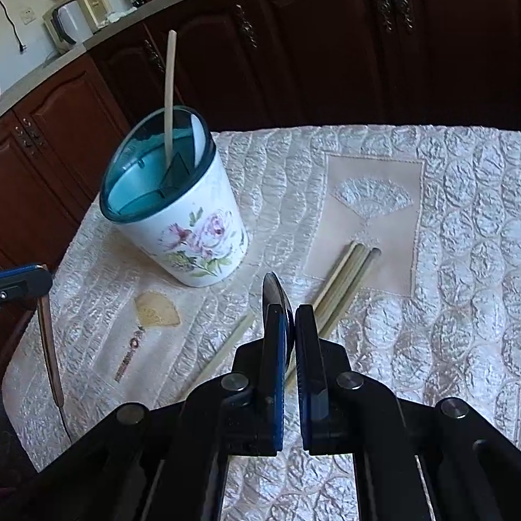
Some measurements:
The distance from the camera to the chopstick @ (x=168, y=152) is 31.3 centimetres.
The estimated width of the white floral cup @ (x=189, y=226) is 10.4 centimetres.
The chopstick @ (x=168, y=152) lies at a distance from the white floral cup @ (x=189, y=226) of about 9.4 centimetres.
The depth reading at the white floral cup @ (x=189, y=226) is 26.7 centimetres.
